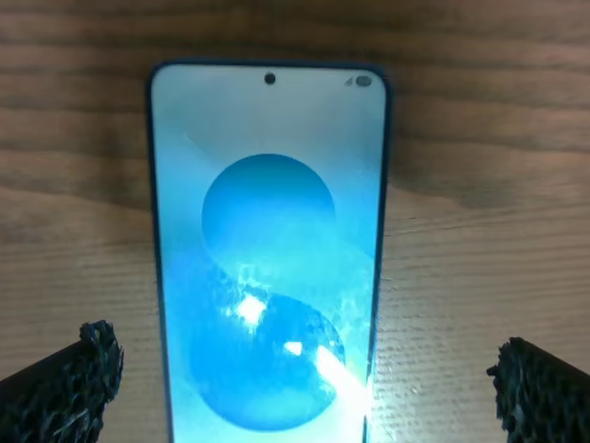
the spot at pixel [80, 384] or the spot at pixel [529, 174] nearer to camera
the spot at pixel [80, 384]
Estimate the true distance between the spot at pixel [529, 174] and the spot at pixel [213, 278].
4.5 in
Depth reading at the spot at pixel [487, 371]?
5.8 in
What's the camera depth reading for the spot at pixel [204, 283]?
5.3 in
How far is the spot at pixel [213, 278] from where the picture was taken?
5.3 in
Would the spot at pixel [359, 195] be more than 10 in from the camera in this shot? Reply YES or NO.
NO
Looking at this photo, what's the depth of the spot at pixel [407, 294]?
5.8 in
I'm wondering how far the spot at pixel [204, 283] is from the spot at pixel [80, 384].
2.1 in
